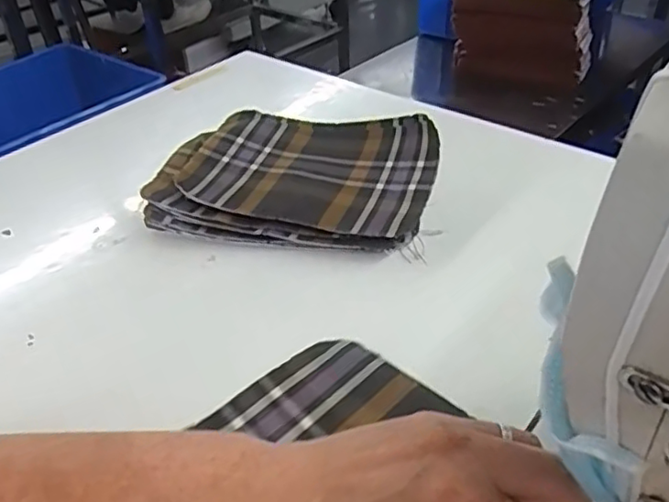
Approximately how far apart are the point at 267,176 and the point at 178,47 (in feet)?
6.876

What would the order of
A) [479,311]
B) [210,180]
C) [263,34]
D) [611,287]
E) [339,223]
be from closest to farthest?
[611,287] < [479,311] < [339,223] < [210,180] < [263,34]

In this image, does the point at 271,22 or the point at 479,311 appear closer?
the point at 479,311

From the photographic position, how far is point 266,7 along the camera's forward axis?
2403 millimetres

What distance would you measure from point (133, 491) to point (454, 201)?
306 mm

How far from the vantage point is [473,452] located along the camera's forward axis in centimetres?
24.3

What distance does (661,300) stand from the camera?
144 millimetres

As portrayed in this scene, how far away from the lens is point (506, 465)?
244 mm

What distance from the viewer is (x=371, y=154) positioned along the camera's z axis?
51.3cm

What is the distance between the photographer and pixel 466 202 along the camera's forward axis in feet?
1.511

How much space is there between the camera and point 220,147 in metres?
0.529

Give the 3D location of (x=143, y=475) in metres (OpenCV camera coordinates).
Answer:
(-0.073, 0.085, 0.238)

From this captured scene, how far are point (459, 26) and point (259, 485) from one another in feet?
3.917

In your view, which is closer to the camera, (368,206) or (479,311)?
(479,311)

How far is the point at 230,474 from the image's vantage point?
24.5 centimetres

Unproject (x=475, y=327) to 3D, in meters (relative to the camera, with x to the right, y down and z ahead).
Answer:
(0.087, 0.047, 0.386)

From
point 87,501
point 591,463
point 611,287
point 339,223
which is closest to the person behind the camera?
point 611,287

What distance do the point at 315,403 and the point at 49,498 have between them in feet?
0.488

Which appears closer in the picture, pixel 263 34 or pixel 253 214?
pixel 253 214

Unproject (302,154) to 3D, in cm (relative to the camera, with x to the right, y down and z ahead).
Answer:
(-2.7, -8.2, 53.0)

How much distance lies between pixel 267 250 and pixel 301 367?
0.112 metres

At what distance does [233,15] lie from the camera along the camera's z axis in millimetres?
2419

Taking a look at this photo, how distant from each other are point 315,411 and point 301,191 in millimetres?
191
